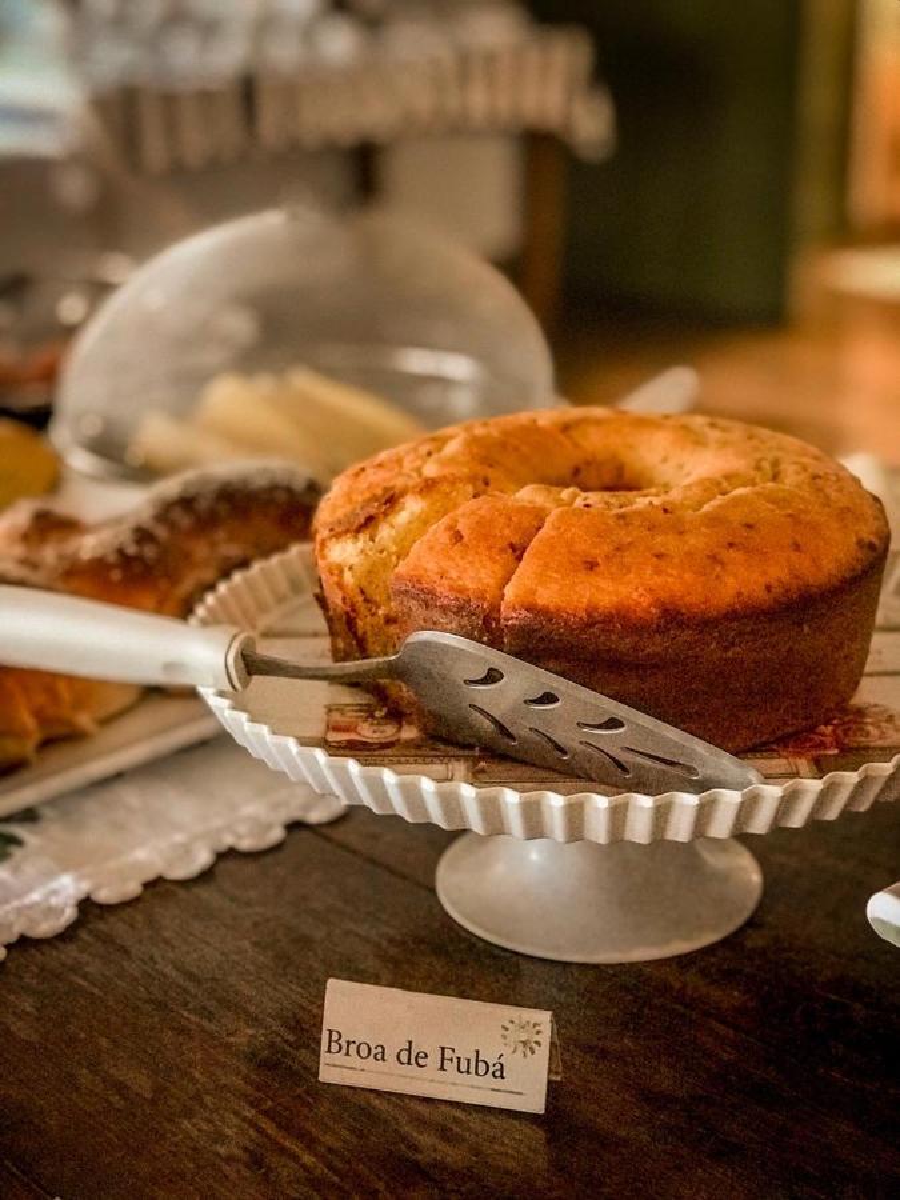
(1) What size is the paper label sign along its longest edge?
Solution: 0.082 metres.
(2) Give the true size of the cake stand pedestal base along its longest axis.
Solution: 0.127 metres.
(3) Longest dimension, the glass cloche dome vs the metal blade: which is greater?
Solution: The glass cloche dome.
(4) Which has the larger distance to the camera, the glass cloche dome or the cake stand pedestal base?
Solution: The glass cloche dome.
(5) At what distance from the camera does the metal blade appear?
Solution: 0.729 metres.
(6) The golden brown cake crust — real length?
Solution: 0.210 metres.
